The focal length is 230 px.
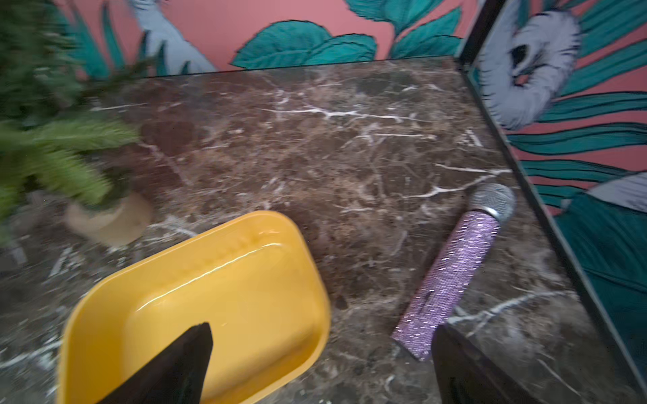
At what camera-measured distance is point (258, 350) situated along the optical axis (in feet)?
0.85

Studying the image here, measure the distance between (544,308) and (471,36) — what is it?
0.52 meters

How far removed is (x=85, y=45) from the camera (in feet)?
1.53

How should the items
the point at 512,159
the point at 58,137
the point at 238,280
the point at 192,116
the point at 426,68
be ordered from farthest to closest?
1. the point at 426,68
2. the point at 192,116
3. the point at 512,159
4. the point at 238,280
5. the point at 58,137

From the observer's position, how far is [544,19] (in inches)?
14.80

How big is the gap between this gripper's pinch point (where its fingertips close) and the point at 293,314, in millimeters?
193

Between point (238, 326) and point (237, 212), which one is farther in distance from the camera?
point (237, 212)

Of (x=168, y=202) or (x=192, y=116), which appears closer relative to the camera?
(x=168, y=202)

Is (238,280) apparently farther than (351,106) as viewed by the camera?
No

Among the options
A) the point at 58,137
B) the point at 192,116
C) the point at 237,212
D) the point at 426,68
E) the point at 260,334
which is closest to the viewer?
the point at 58,137

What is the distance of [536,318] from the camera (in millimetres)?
265

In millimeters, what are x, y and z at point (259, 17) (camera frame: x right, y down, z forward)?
(-122, -354, 451)

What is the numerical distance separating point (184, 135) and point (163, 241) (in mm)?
200

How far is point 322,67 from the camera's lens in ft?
1.66

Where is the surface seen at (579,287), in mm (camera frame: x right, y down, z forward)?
(321, 92, 280)

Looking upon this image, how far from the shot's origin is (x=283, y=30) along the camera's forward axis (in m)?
0.47

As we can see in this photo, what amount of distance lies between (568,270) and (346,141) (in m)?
0.35

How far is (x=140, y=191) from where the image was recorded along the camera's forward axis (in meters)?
0.37

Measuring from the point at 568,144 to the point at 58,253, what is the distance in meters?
0.78

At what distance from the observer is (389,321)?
0.27m

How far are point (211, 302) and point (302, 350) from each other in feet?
0.41

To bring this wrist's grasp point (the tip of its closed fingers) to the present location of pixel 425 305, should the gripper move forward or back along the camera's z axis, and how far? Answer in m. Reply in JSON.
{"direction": "forward", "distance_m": 0.148}

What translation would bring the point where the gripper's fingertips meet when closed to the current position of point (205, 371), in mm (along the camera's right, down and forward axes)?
(-46, 10, -5)

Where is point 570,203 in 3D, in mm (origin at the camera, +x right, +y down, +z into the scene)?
(390, -6, 352)

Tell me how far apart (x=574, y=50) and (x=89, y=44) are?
868 mm

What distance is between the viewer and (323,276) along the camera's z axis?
29.8 centimetres

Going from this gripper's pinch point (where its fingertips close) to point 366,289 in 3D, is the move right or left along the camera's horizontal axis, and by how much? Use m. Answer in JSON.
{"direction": "right", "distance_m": 0.059}
